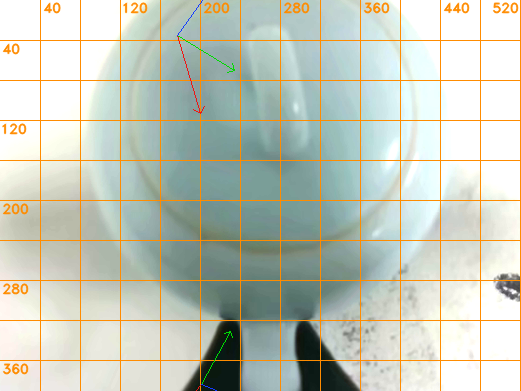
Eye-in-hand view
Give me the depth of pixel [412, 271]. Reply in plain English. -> Along the camera's viewing axis, pixel [412, 271] is 6.8 inches out.
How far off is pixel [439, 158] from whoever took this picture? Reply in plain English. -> The z-distance from the camera to pixel [439, 158] is 6.8 inches.
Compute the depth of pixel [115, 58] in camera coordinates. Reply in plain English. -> The distance from the camera to pixel [115, 58] is 6.7 inches.
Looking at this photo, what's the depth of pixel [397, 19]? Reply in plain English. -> Pixel [397, 19] appears at a camera distance of 7.0 inches.
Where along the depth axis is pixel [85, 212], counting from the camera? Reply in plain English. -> Pixel [85, 212] sits 7.0 inches from the camera.
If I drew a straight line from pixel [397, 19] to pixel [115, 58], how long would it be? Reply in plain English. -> Going straight from pixel [397, 19] to pixel [115, 58] covers 3.4 inches.
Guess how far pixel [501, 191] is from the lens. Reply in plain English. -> The camera is separated from pixel [501, 191] by 6.9 inches.
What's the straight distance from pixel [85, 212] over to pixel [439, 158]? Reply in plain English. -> Between pixel [85, 212] and pixel [439, 158], the distance is 4.3 inches.
